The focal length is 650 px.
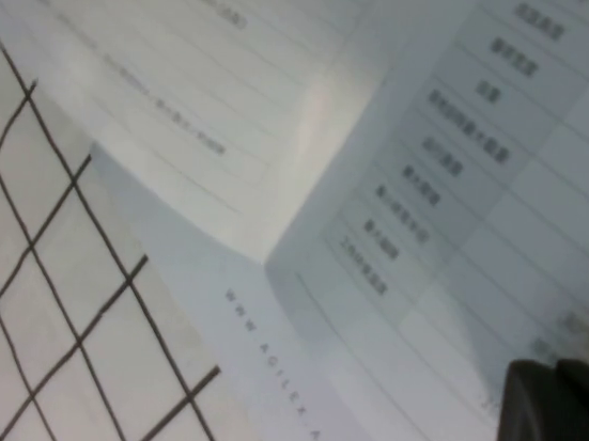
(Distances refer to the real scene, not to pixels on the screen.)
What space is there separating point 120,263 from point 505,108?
0.15m

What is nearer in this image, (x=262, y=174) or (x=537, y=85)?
(x=537, y=85)

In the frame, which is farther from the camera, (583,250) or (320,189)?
(320,189)

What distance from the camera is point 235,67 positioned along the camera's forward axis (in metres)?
0.19

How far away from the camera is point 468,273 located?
0.15 metres

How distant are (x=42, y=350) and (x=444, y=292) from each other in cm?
19.3

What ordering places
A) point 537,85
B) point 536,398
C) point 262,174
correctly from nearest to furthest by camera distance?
point 536,398 < point 537,85 < point 262,174

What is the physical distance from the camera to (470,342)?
5.71 inches

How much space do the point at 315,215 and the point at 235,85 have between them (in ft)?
0.15

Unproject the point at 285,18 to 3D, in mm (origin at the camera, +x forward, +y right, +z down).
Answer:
(177, -2, -55)

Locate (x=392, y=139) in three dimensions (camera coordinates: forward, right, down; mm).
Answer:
(165, 25, -21)

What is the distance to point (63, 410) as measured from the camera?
0.27m

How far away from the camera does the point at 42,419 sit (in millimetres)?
275

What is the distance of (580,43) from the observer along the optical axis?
0.431 feet

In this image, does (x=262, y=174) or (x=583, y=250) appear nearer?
(x=583, y=250)

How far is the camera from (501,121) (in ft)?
0.47

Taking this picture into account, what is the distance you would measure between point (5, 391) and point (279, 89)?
0.20 m

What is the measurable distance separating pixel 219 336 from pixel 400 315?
0.07 m

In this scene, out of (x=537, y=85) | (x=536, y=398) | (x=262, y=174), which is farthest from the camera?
(x=262, y=174)

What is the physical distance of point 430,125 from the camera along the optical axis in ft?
0.52

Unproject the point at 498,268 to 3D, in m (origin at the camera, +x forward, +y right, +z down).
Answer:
(0.141, 0.044, 0.010)

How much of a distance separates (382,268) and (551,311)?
0.04 meters

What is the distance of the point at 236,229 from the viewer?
0.20 meters
